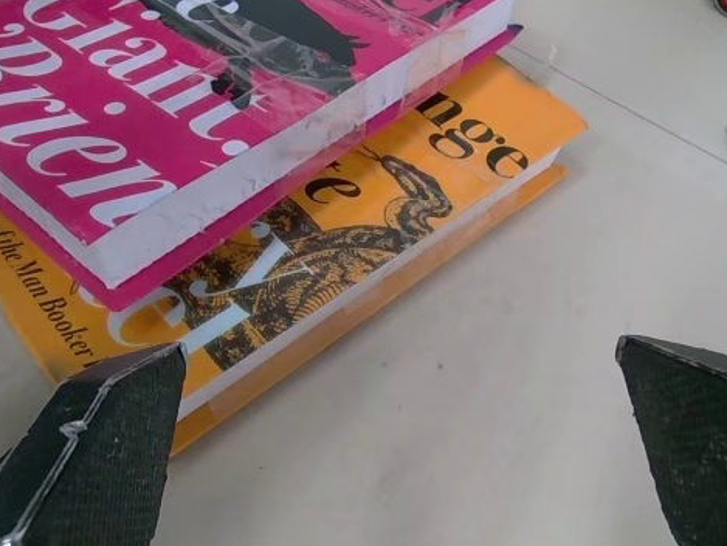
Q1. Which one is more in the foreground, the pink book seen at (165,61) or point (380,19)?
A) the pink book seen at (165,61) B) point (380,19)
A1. A) the pink book seen at (165,61)

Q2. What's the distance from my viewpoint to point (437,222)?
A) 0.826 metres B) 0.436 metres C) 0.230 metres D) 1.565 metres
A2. C) 0.230 metres

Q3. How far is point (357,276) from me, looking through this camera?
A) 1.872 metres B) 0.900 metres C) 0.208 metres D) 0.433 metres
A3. C) 0.208 metres

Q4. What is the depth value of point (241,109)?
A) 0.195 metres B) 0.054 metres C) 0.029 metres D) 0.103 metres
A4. A) 0.195 metres

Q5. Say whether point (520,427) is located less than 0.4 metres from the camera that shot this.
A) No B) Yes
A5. B) Yes

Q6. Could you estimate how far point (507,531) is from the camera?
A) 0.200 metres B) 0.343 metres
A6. A) 0.200 metres

